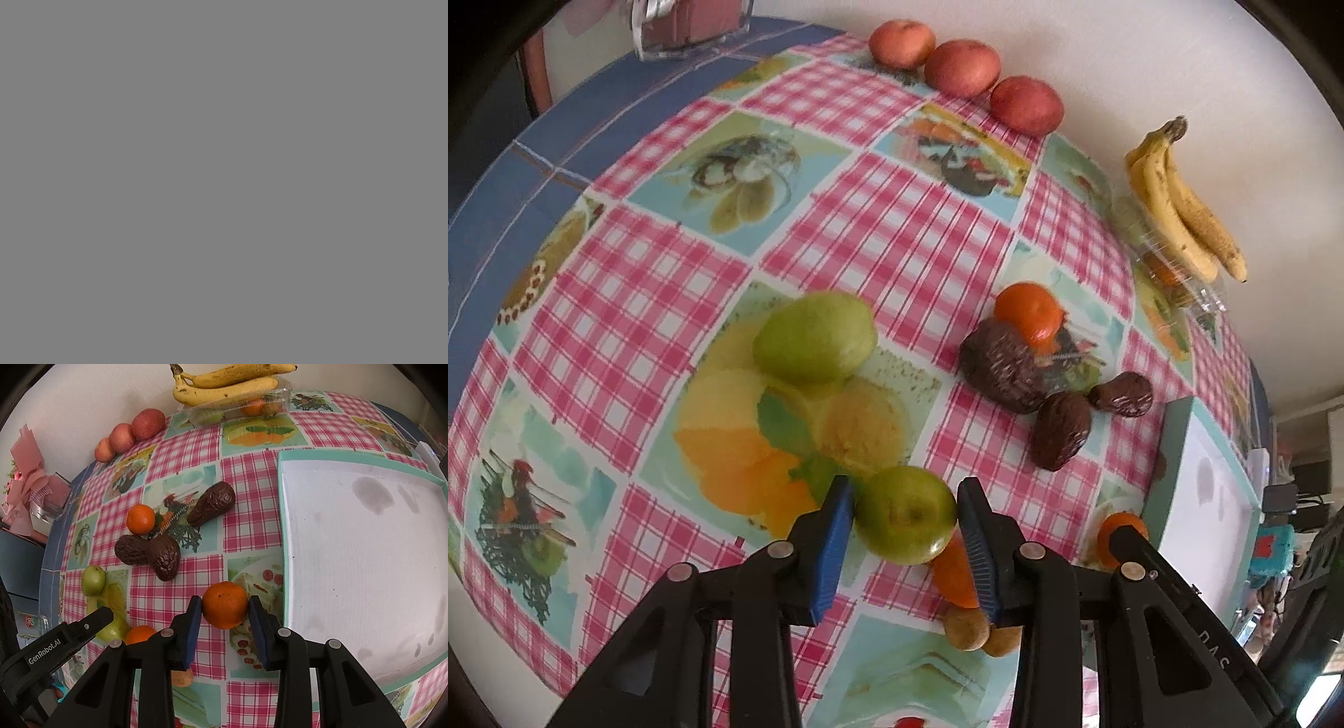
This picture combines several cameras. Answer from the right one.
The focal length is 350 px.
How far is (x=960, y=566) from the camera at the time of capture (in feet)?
0.440

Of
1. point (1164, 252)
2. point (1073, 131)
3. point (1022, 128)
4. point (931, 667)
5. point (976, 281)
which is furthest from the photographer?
point (1073, 131)

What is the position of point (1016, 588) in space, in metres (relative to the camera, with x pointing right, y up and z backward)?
(0.025, -0.043, -0.064)

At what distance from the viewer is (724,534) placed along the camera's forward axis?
130 millimetres

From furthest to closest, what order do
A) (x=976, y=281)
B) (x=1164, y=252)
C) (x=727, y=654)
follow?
(x=1164, y=252), (x=976, y=281), (x=727, y=654)

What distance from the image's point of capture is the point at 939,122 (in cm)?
22.6

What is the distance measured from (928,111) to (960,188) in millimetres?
105

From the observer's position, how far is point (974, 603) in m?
0.132

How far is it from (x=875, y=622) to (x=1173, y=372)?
0.313 metres

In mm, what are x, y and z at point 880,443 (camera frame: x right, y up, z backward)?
(-10, -23, -162)

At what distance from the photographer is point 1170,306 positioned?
27.8cm

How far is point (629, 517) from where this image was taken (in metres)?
0.115

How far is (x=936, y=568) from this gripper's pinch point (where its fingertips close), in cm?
4.9

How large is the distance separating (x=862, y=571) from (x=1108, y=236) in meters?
0.345

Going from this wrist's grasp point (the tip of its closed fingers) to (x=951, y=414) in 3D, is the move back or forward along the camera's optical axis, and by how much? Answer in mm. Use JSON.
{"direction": "forward", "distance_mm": 45}

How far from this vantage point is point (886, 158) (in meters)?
0.200

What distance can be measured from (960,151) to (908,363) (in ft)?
0.617

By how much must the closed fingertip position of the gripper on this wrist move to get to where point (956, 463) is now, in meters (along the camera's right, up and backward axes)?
(0.028, -0.001, -0.040)

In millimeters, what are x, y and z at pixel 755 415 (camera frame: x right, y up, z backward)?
(-67, -10, -146)

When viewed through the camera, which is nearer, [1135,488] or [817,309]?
[817,309]

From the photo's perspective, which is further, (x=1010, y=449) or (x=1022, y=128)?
(x=1022, y=128)

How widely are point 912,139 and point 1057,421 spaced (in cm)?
22.5

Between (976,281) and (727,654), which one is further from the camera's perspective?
(976,281)

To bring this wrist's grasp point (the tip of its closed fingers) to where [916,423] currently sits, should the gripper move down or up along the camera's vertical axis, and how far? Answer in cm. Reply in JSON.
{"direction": "up", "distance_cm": 2.0}

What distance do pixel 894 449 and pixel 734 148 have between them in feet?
0.737

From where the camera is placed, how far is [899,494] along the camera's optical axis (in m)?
0.107

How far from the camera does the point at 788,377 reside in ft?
0.462
